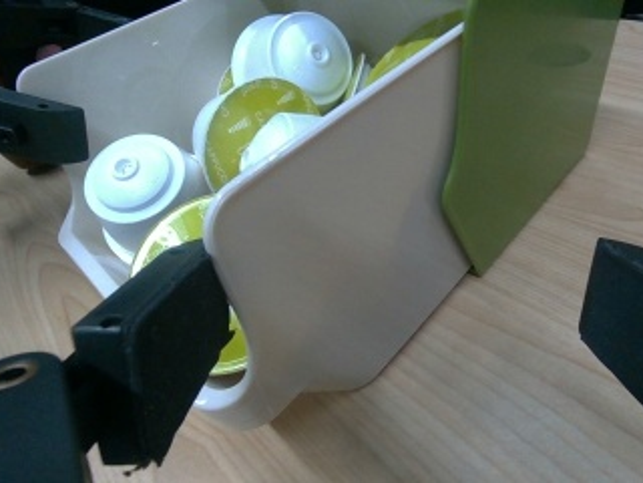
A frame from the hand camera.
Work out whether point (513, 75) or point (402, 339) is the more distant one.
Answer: Point (402, 339), I'd say.
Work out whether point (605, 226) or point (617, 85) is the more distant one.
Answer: Point (617, 85), I'd say.
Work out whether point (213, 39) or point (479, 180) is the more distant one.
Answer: Point (213, 39), I'd say.
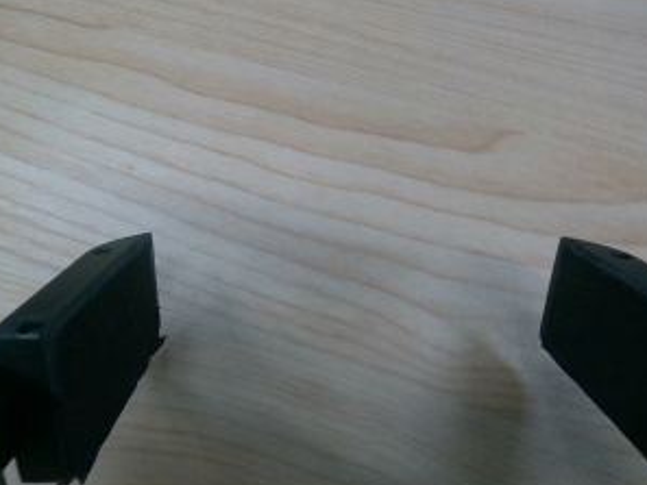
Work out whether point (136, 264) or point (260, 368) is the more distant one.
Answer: Point (260, 368), I'd say.
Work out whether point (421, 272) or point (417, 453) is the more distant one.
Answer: Point (421, 272), I'd say.
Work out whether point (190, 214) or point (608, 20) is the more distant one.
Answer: Point (608, 20), I'd say.
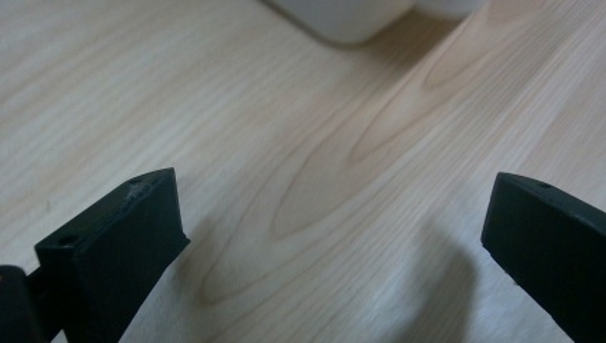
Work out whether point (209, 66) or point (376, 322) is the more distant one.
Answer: Point (209, 66), I'd say.
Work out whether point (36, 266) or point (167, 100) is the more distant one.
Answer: Point (167, 100), I'd say.
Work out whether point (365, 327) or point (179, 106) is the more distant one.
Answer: Point (179, 106), I'd say.
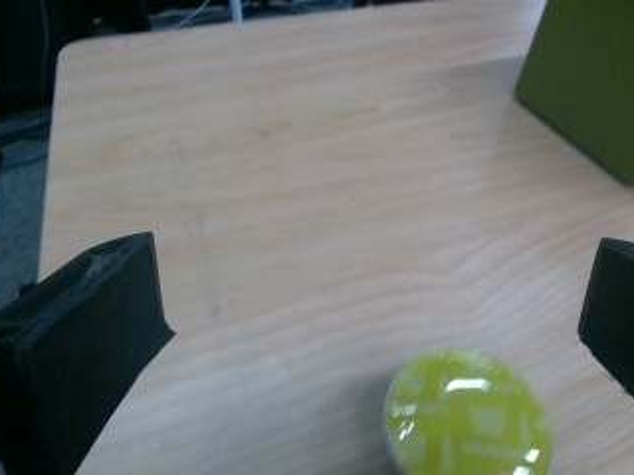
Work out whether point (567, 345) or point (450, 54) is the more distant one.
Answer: Point (450, 54), I'd say.
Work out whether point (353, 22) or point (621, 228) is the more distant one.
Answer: Point (353, 22), I'd say.
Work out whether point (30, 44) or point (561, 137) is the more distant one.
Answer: Point (30, 44), I'd say.
